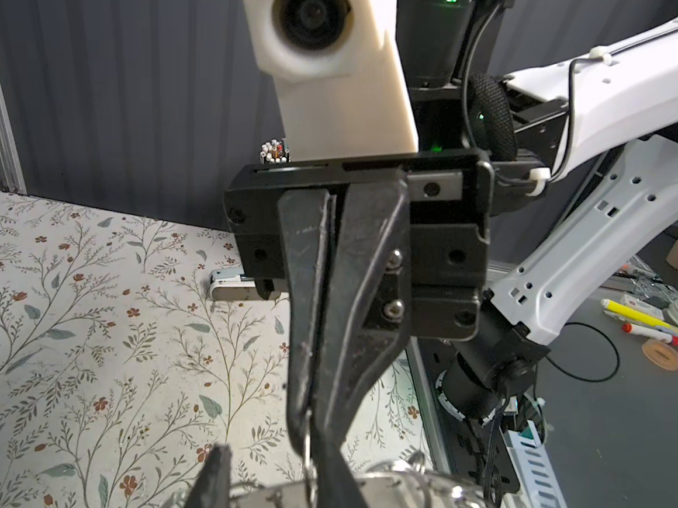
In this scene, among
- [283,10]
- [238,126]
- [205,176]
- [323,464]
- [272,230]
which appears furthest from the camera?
[205,176]

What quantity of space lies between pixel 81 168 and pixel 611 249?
76.7 centimetres

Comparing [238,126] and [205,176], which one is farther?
[205,176]

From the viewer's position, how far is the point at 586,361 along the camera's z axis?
2.191 feet

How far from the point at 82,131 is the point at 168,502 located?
56.6cm

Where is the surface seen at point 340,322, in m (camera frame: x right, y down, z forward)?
(-0.001, 0.019, 0.119)

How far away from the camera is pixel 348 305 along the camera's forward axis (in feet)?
0.40

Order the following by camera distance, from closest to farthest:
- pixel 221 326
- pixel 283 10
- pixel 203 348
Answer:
pixel 283 10 → pixel 203 348 → pixel 221 326

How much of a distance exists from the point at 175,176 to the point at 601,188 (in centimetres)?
59.8

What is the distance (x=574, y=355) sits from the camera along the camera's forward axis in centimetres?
67.0

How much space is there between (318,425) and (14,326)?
0.51 metres

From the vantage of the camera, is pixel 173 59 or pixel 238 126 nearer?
pixel 173 59

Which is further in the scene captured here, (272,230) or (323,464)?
(272,230)

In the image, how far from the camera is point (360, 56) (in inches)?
4.61

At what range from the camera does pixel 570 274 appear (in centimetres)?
42.3

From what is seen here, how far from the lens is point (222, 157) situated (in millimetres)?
655

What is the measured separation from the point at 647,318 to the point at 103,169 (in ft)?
3.21

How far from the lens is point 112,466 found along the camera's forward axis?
358 mm

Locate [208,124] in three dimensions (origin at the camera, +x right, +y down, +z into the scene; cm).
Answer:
(-21.8, -20.1, 61.9)

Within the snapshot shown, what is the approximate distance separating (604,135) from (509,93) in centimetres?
6.6

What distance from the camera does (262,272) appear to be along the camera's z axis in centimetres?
18.8

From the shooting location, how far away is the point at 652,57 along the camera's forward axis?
309mm

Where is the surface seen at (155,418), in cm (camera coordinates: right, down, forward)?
(-20.0, 16.7, 40.3)
